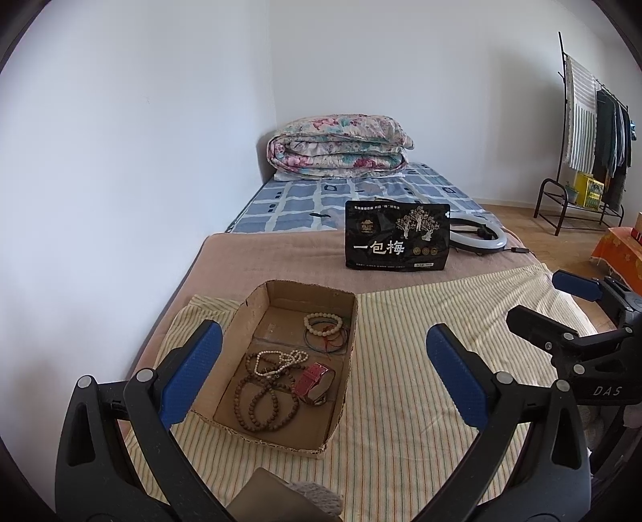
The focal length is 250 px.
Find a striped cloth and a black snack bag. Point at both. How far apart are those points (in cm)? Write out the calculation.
Striped cloth: pixel (401, 361), depth ≈ 33.8 cm
Black snack bag: pixel (397, 237), depth ≈ 51.8 cm
Gap in the image plane ≈ 20.4 cm
Depth gap = 51.8 - 33.8 = 18.0 cm
Distance = sqrt(gap in the image plane^2 + depth gap^2) = sqrt(20.4^2 + 18.0^2) = 27.2 cm
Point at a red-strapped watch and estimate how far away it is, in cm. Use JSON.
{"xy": [314, 380], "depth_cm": 26.7}
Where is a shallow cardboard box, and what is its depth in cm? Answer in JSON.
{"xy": [257, 305], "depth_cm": 40.7}
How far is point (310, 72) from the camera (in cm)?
130.7
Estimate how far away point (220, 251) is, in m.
0.62
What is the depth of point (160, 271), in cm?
45.4
